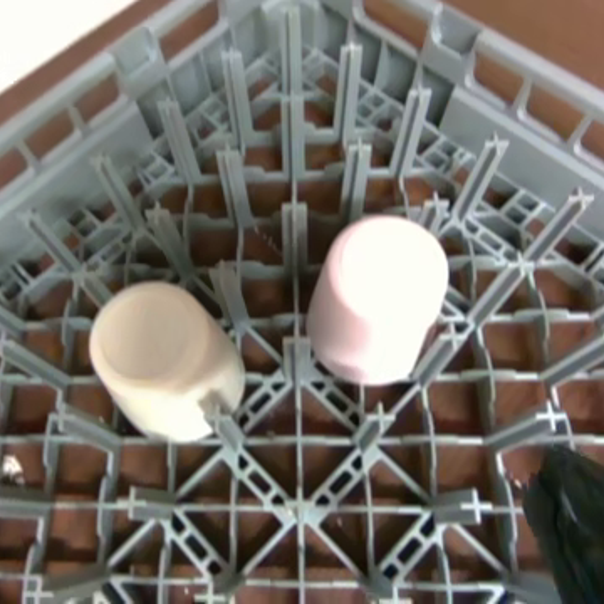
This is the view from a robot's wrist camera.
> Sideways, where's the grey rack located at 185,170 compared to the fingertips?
Left 0.050 m
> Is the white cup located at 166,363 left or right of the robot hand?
Left
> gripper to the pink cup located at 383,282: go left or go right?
Right
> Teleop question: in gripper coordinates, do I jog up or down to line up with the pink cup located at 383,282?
Down
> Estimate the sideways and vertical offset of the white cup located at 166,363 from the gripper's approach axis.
Left 0.040 m, down 0.058 m
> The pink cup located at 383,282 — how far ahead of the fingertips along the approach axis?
0.162 m
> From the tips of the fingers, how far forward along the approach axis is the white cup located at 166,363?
0.142 m
